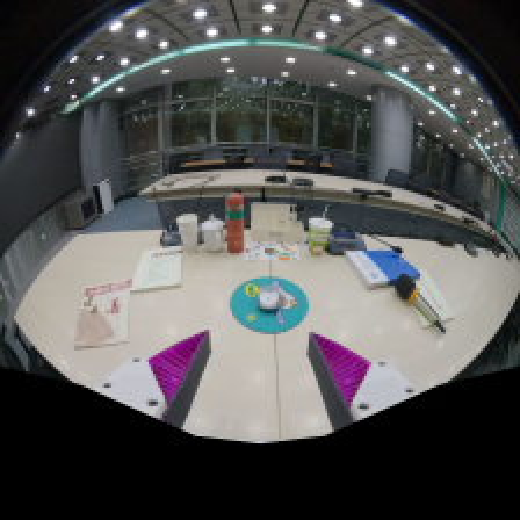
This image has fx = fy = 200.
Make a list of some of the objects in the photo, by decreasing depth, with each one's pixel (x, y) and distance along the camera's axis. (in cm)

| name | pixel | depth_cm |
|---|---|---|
| beige box | [268, 221] | 87.7 |
| black microphone | [168, 237] | 82.4 |
| sticker sheet | [254, 249] | 80.9 |
| white lidded mug | [212, 228] | 71.9 |
| white paper cup | [319, 228] | 70.6 |
| white paper cup | [186, 224] | 70.0 |
| red thermos bottle | [233, 203] | 67.8 |
| white notebook | [161, 268] | 67.3 |
| round teal mouse pad | [242, 305] | 55.6 |
| white computer mouse | [268, 298] | 53.4 |
| black microphone | [407, 289] | 53.0 |
| red and white booklet | [103, 314] | 46.7 |

